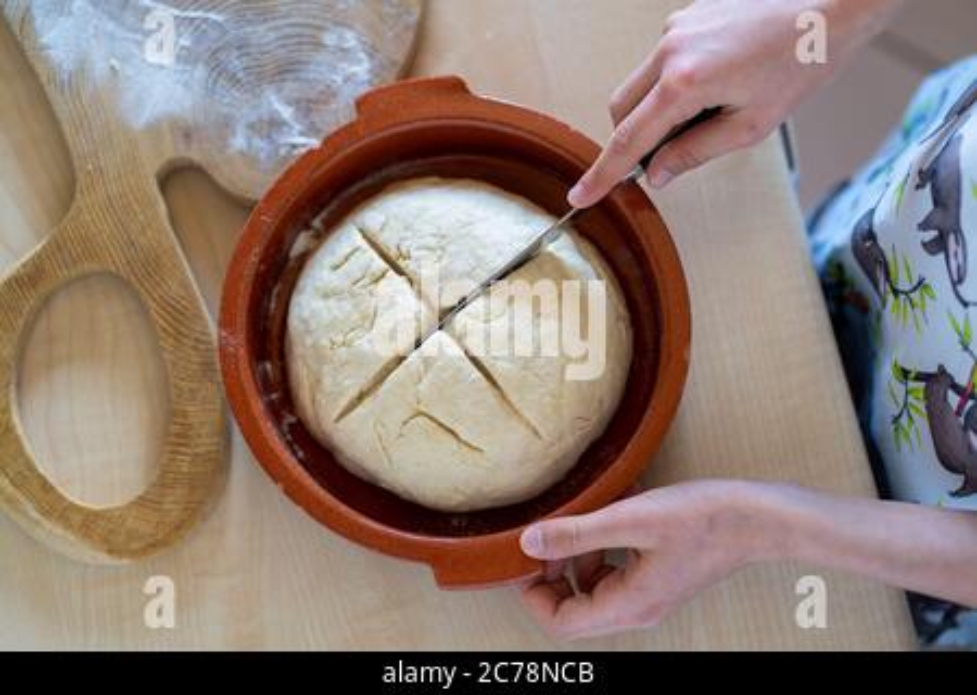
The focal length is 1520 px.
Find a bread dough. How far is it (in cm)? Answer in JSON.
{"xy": [452, 378], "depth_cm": 84.1}
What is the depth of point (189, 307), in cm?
90.8
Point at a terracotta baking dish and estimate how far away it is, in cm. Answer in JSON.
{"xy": [511, 166], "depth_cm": 89.6}
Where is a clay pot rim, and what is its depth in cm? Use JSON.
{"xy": [246, 368], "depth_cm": 83.6}
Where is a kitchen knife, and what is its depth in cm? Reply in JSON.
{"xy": [556, 231], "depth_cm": 86.6}
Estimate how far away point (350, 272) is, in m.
0.87
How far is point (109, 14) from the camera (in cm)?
92.4
